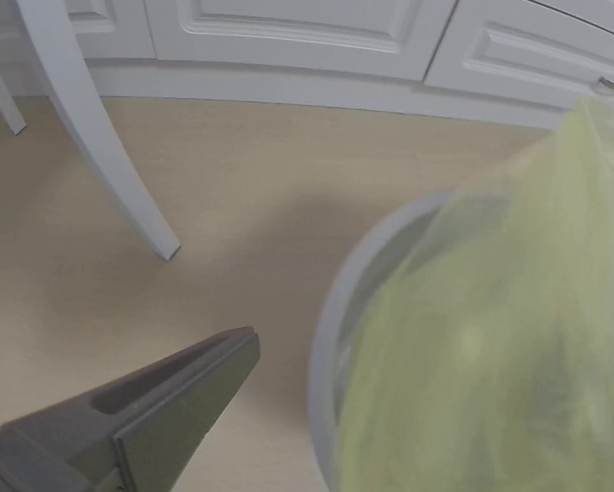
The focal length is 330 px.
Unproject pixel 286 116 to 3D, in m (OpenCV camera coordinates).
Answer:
(-0.040, -0.204, 0.512)

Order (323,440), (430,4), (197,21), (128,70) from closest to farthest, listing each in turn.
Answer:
(323,440) < (430,4) < (197,21) < (128,70)

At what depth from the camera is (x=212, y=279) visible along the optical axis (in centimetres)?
40.2

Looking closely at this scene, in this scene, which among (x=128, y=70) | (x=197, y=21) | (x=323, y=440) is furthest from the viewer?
(x=128, y=70)

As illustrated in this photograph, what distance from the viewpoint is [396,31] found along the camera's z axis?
0.37 m

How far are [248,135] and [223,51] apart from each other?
0.418 feet

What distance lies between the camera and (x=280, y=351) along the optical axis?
37.3cm

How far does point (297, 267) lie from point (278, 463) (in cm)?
21.7

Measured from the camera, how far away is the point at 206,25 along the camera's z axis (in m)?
0.38

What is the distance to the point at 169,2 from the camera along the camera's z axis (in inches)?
13.49

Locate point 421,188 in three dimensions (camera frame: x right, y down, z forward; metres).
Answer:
(0.171, -0.085, 0.471)

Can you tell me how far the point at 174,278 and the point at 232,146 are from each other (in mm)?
204

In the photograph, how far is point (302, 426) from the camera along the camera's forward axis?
1.121 feet

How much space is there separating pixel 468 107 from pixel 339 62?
25.9 centimetres

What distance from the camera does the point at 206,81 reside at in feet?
1.55

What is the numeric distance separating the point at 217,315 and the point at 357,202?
0.757ft

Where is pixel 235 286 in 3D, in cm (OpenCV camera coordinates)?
(-8.4, 4.7, 40.0)

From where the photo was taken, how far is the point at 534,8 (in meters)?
0.29

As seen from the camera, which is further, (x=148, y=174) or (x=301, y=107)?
(x=301, y=107)

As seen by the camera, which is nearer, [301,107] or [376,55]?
[376,55]

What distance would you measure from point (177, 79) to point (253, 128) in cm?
14.3

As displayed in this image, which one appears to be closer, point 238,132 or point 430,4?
point 430,4

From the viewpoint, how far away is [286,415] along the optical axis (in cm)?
34.6
